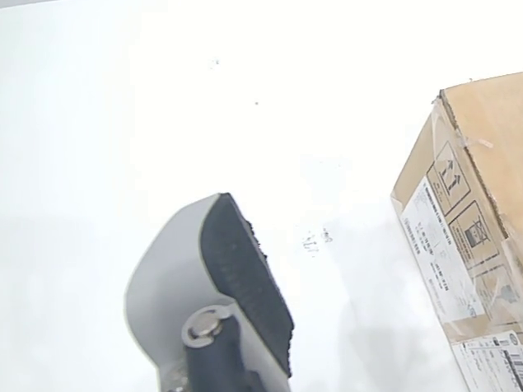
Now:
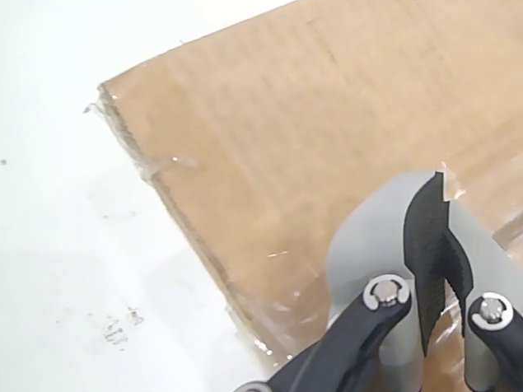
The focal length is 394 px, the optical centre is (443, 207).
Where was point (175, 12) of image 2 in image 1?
[385, 45]
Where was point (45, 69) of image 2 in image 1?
[294, 59]
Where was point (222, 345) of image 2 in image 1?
[377, 280]
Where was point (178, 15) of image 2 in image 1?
[386, 47]
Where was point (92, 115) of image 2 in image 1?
[320, 99]
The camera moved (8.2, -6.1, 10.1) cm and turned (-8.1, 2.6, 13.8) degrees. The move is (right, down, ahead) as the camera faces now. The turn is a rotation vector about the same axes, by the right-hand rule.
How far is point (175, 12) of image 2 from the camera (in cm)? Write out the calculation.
Match in image 1: (385, 45)
Lens distortion: too large to triangulate
Depth ≈ 30.4 cm
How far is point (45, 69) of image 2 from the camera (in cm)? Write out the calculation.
Match in image 1: (294, 59)
Lens distortion: too large to triangulate
Depth ≈ 26.7 cm
